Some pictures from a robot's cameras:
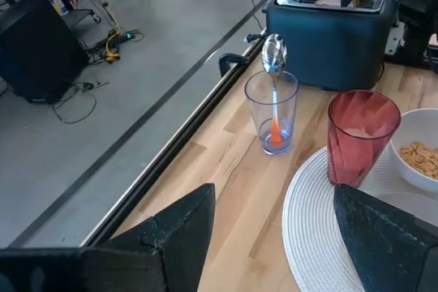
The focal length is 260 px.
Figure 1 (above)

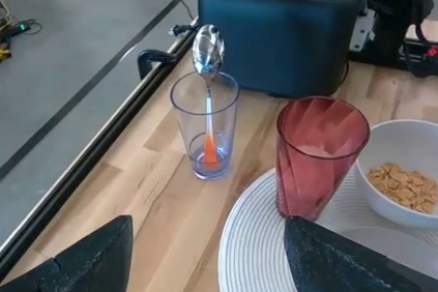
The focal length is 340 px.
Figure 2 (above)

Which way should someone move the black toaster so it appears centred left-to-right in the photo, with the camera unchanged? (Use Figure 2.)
left

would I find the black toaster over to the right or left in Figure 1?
right

